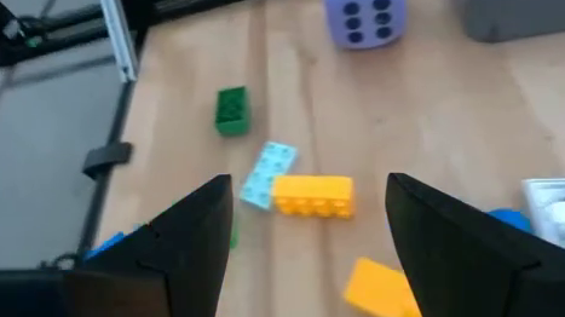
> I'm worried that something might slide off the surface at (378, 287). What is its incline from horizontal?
1°
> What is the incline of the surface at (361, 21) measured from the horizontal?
88°
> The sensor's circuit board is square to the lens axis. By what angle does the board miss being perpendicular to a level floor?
55°
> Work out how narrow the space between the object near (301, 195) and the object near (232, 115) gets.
3.4 inches
